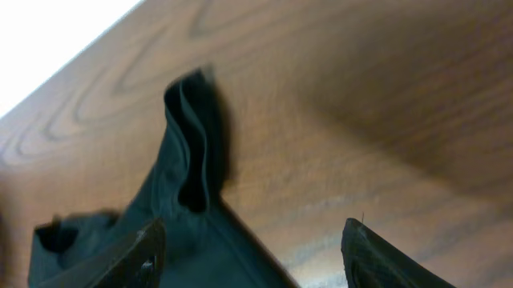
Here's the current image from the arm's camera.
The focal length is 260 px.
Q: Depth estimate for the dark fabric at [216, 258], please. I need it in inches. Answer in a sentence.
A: The distance from the camera to the dark fabric at [216, 258] is 8.4 inches.
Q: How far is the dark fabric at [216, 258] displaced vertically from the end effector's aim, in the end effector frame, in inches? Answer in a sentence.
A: The gripper's vertical error to the dark fabric at [216, 258], expressed in its own frame, is 4.1 inches down.
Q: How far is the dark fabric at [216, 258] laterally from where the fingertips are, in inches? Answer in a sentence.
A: Taken left-right from the claw, the dark fabric at [216, 258] is located 1.2 inches left.
